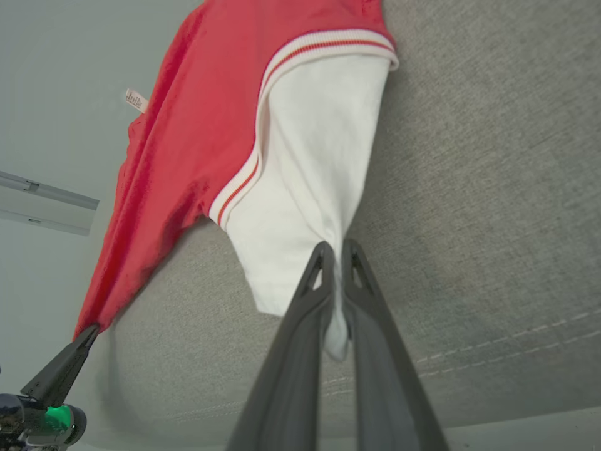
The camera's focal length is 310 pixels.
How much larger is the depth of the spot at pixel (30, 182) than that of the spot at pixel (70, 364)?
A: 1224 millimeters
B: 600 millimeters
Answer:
B: 600 millimeters
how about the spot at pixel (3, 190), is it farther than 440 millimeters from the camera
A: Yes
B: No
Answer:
A: Yes
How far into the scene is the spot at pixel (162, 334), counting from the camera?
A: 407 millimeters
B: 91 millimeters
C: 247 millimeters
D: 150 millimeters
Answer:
C: 247 millimeters
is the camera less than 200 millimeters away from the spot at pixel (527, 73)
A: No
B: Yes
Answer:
B: Yes
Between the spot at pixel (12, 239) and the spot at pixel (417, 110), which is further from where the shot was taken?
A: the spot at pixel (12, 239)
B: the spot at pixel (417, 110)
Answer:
A: the spot at pixel (12, 239)
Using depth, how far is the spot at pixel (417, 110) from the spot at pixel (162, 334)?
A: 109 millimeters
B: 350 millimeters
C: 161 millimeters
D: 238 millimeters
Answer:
D: 238 millimeters
